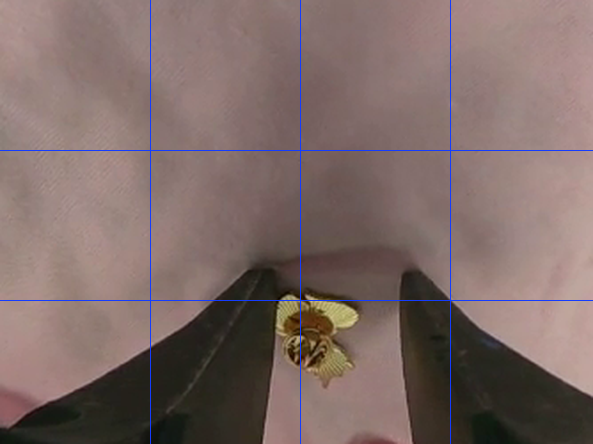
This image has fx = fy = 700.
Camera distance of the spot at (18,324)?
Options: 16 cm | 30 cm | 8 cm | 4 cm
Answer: 16 cm
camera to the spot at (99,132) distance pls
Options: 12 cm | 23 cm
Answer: 12 cm
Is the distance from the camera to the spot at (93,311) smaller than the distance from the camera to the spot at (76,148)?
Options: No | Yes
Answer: No
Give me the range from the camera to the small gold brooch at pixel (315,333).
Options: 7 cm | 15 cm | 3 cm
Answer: 15 cm
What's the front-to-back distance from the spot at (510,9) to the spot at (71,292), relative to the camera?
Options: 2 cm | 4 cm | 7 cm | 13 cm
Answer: 4 cm
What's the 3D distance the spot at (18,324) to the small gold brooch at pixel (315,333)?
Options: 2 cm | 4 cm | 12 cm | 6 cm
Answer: 6 cm
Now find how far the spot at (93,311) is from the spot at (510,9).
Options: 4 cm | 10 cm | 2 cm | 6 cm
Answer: 10 cm
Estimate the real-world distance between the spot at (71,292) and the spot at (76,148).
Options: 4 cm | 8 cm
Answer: 4 cm
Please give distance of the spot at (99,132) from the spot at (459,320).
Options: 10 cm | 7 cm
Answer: 7 cm
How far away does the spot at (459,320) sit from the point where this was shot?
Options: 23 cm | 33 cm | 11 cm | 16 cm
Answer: 11 cm
